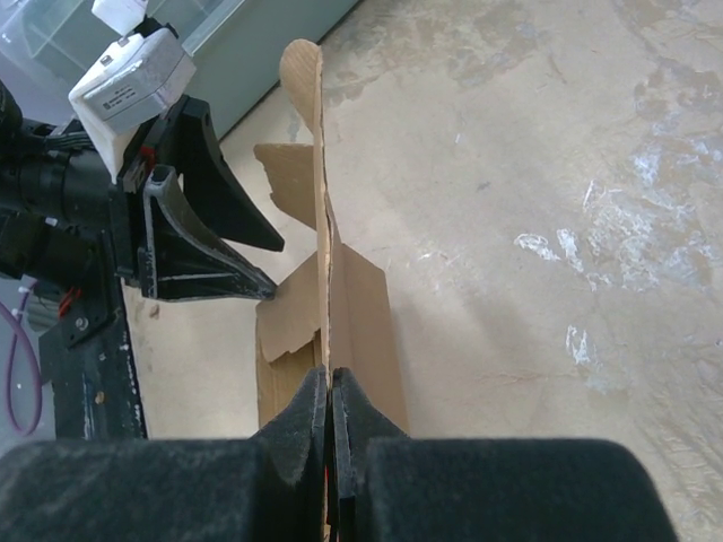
The camera is separated from the surface at (420, 384) by 35 cm.
The surface at (443, 286) and the surface at (201, 280) are 17 cm apart.
From the viewpoint of this photo, the surface at (201, 280) is 32 cm away.
